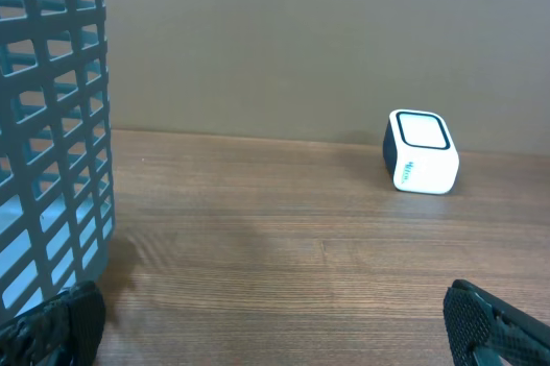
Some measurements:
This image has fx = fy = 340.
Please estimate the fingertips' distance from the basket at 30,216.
0.160 m

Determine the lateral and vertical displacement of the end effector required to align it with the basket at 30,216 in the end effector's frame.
0.134 m to the left, then 0.026 m down

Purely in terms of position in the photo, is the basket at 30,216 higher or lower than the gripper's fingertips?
higher

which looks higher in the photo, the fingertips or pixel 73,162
pixel 73,162

